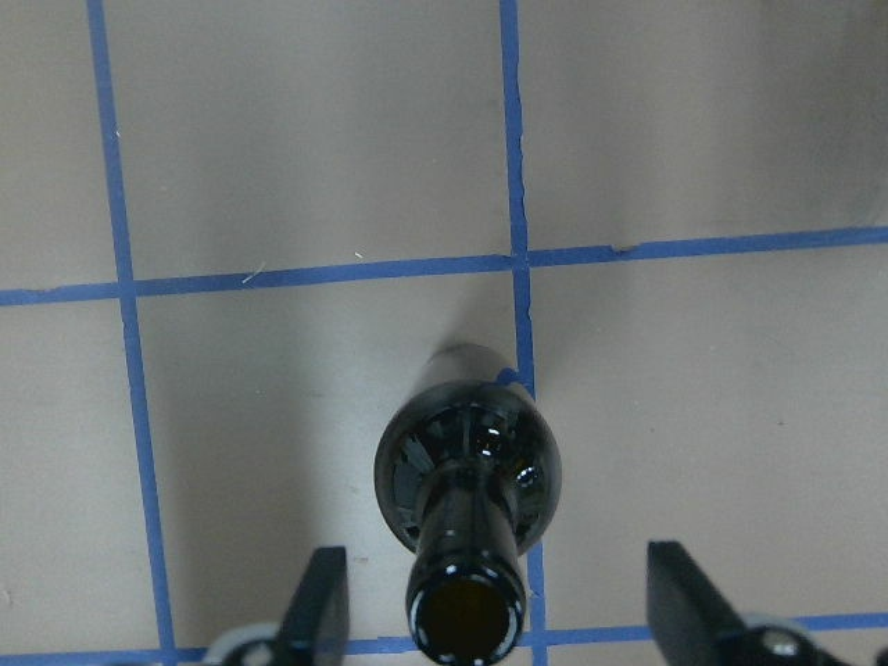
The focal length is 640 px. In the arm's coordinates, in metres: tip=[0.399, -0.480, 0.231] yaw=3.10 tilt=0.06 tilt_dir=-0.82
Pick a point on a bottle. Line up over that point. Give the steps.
Bottle: at (466, 472)
Where the gripper would land: (495, 569)
Gap right in the picture ≈ -0.007 m
Gap up in the picture ≈ 0.011 m
Picture right, in the arm's axes = (cos(yaw), sin(yaw)) = (cos(3.10), sin(3.10)) = (-0.999, 0.042)
Picture up, in the arm's axes = (-sin(yaw), cos(yaw)) = (-0.042, -0.999)
Move = gap right × picture right + gap up × picture up = -0.007 × (-0.999, 0.042) + 0.011 × (-0.042, -0.999) = (0.007, -0.011) m
Target = tip + move = (0.399, -0.480) + (0.007, -0.011) = (0.406, -0.491) m
Length of the move = √(0.007² + (-0.011)²) = 0.013 m
Already lined up (within 0.02 m)? 0.013 < 0.02, so yes
